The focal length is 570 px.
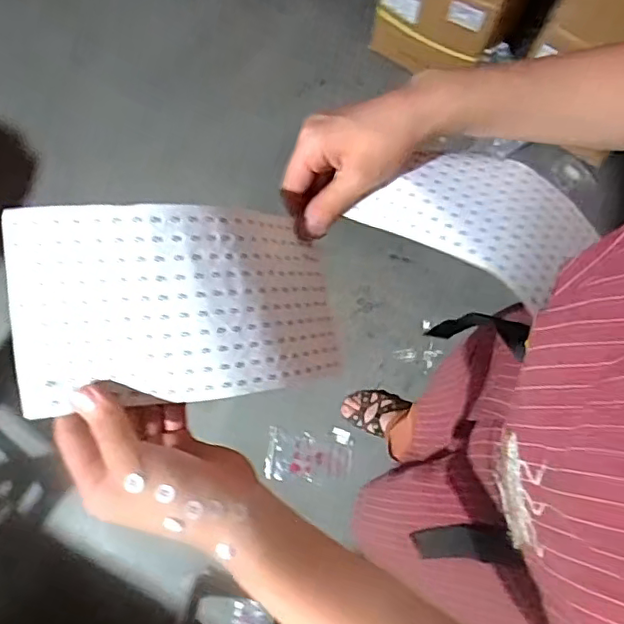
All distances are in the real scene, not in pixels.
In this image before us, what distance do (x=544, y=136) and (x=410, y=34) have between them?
1.146 m

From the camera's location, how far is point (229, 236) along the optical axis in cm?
37.9

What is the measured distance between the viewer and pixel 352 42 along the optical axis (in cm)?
155.3

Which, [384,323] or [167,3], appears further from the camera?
[167,3]

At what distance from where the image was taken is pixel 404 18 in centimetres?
140.6

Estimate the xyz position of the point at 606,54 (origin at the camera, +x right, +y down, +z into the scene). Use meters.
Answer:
(0.218, -0.190, 0.424)

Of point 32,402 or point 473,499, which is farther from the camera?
point 473,499

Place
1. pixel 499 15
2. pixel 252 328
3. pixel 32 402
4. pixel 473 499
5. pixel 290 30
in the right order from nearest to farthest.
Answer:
pixel 32 402 < pixel 252 328 < pixel 473 499 < pixel 499 15 < pixel 290 30

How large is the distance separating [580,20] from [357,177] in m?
1.036

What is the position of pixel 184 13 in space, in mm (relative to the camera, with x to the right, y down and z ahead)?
(-360, -842, 1609)

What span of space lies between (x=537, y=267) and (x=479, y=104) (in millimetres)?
125

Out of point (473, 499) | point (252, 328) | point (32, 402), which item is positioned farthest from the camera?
point (473, 499)

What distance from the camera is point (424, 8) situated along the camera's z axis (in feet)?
4.423

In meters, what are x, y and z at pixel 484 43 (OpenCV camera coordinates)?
(0.414, -0.645, 1.375)

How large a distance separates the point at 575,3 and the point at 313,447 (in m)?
1.079

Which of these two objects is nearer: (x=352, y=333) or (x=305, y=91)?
(x=352, y=333)

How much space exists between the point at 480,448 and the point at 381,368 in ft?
2.966

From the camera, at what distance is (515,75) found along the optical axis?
412mm

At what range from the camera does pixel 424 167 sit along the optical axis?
44.5 cm

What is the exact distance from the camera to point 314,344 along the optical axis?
42.8 cm

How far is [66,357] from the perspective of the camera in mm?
342

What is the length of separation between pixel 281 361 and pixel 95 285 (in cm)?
13.3

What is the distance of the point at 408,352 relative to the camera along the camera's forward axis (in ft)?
4.575
